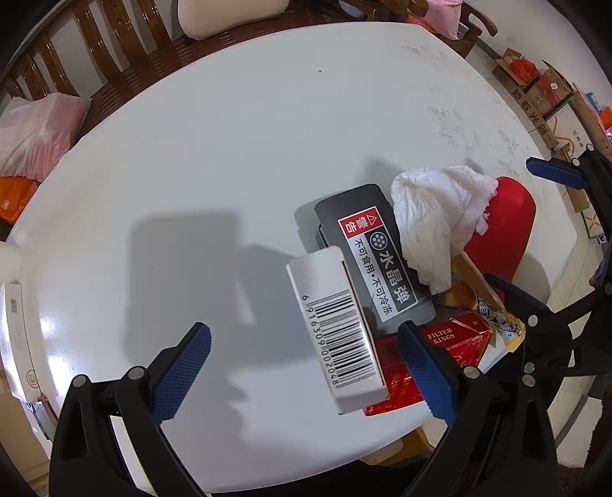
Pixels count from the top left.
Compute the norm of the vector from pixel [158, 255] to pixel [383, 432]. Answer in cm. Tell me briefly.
distance from pixel [158, 255] to pixel [383, 432] is roughly 23.3 cm
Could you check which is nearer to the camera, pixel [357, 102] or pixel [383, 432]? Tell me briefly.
Comparing how far pixel [357, 102] and pixel [383, 432] are from the camera, the nearer is pixel [383, 432].
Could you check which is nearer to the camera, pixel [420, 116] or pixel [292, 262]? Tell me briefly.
Between pixel [420, 116] and pixel [292, 262], the lens is nearest to pixel [292, 262].
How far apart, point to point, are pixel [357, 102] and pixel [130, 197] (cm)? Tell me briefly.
The 3D distance between pixel [357, 102] and pixel [130, 197] comes to 23.7 cm.
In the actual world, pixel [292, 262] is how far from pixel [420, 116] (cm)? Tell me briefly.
Straight-line distance, pixel [292, 262] to pixel [420, 116]: 22.0 cm.
